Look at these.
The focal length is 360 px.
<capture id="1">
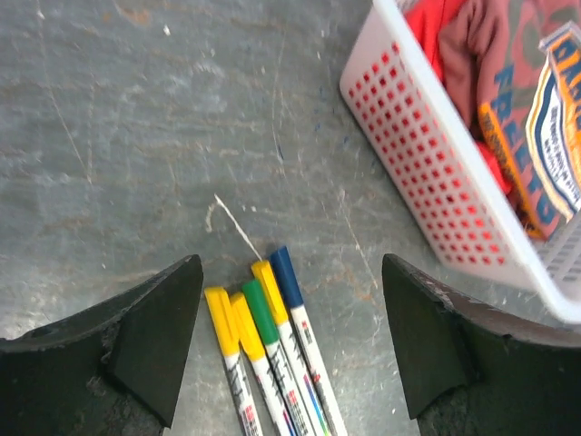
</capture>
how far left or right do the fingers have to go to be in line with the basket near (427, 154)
right 93 mm
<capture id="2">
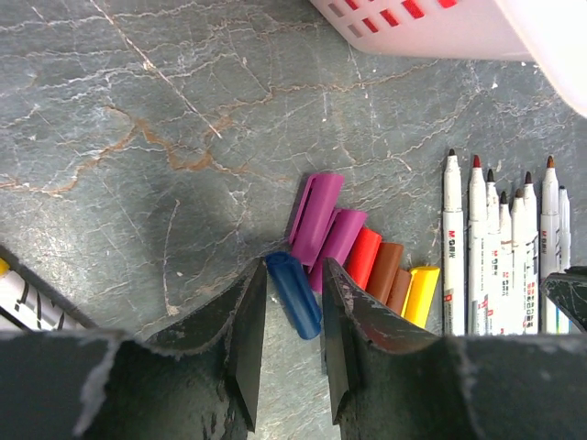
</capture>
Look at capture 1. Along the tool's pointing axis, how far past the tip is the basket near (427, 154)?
approx. 106 mm
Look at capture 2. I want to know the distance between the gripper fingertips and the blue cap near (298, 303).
approx. 18 mm
